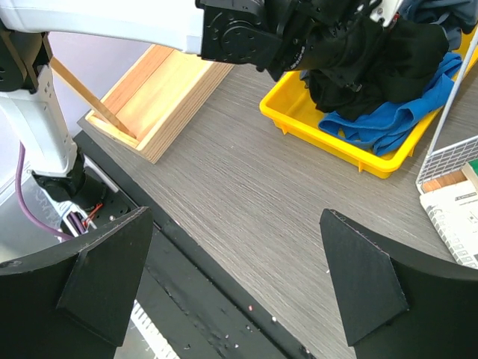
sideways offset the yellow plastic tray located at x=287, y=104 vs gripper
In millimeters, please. Probably 91 mm to the right.
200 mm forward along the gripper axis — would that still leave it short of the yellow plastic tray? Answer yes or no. yes
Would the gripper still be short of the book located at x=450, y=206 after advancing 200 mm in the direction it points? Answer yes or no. no
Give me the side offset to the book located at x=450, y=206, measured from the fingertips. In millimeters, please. My estimate is 264 mm to the right.
